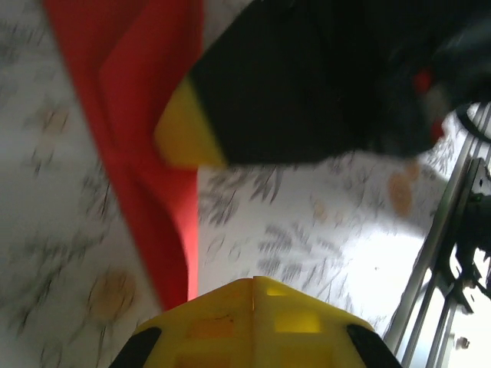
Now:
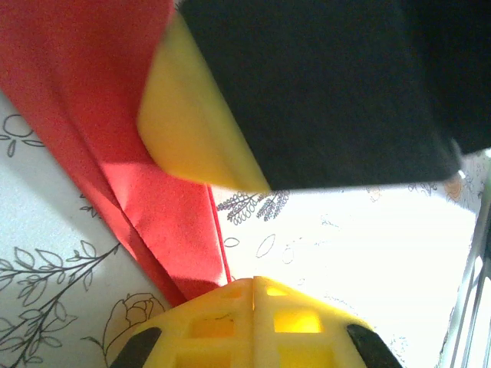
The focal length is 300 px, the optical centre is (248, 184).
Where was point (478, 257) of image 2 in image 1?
[428, 269]
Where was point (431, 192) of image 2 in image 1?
[378, 210]
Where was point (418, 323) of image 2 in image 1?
hidden
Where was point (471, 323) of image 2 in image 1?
[415, 326]
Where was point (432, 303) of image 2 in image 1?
[373, 304]
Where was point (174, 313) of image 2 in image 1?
on the gripper
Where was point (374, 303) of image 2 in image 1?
hidden
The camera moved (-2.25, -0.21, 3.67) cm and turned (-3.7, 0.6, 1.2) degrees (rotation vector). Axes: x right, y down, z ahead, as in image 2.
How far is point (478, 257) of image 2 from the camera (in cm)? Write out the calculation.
Same point in image 1: (428, 269)
Lens distortion: small
Corrected for the turn = (428, 269) rotated by (3.7, -0.6, -1.2) degrees = (423, 244)
Shift in x = 423 - 478 = -55 px
Pixels from centre = 423 - 248 = 175 px
Depth = (focal length * move right - pixels from centre * move ahead) / shift = (300 * (-2.25) - 175 * 3.67) / (-55) = (-675 - 642.25) / (-55) = -1317.25 / (-55) = 23.9 cm
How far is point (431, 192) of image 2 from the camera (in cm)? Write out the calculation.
Same point in image 1: (378, 210)
Lens distortion: small
Corrected for the turn = (378, 210) rotated by (3.7, -0.6, -1.2) degrees = (374, 188)
Shift in x = 374 - 431 = -57 px
Pixels from centre = 374 - 248 = 126 px
Depth = (focal length * move right - pixels from centre * move ahead) / shift = (300 * (-2.25) - 126 * 3.67) / (-57) = (-675 - 462.42) / (-57) = -1137.42 / (-57) = 20.0 cm
